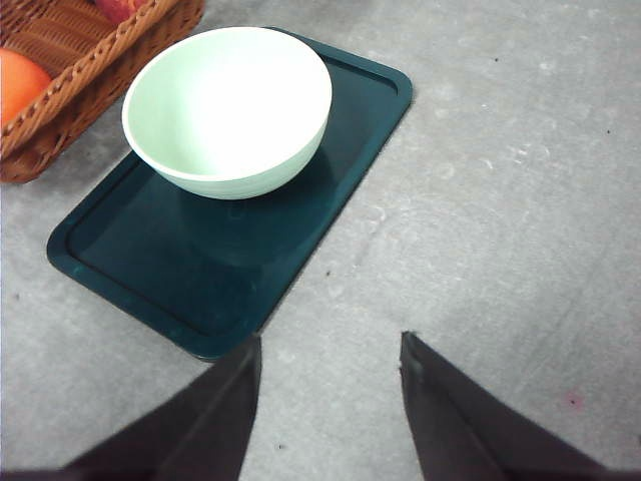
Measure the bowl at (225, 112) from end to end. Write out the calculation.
Physical size ≈ 12.8 cm
Edge pixels: (122, 113), (328, 113)
Size in the image = 328 - 122 = 206 px
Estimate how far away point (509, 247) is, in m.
0.301
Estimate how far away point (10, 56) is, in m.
0.325
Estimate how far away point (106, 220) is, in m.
0.322
